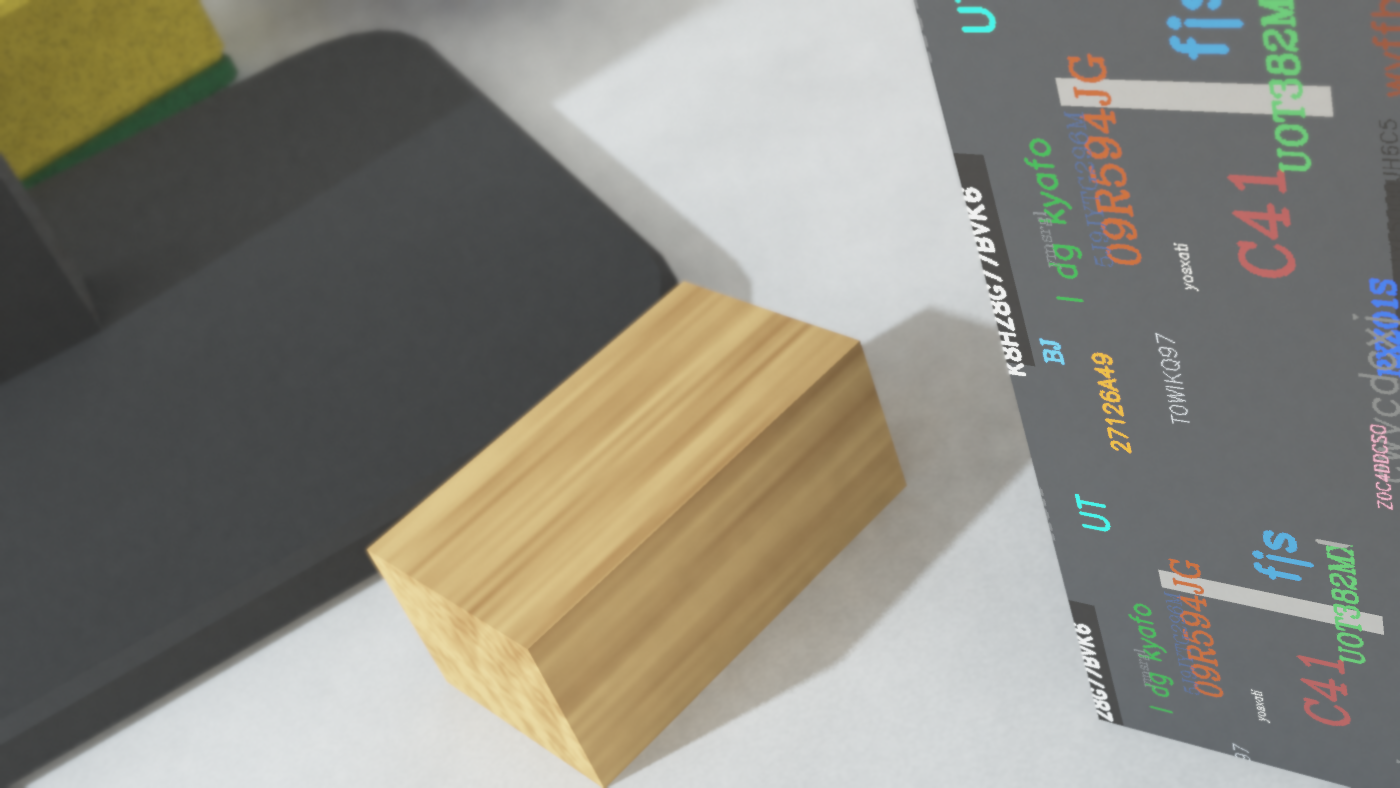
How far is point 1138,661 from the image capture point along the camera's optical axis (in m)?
0.168

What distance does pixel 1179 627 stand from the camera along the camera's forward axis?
161mm

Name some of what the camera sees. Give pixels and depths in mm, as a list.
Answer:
- block (645, 523): 188 mm

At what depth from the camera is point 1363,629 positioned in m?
0.147

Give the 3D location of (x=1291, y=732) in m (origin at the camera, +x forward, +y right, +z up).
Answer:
(0.162, 0.057, -0.032)

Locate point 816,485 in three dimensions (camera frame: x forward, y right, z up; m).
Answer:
(0.204, 0.014, -0.011)

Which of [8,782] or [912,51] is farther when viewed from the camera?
[912,51]

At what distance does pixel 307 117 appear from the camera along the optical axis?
0.339 m

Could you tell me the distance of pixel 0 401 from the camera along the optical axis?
288 millimetres

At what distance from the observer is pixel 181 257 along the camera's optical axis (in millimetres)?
309

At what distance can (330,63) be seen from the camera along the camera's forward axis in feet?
1.172

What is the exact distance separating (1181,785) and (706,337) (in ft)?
0.259

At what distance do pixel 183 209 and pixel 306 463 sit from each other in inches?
3.97

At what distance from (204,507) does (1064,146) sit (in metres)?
0.156

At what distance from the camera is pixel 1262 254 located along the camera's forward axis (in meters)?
0.126

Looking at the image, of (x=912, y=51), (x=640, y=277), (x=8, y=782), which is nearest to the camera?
(x=8, y=782)

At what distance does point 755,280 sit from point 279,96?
13.8cm

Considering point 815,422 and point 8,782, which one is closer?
point 815,422
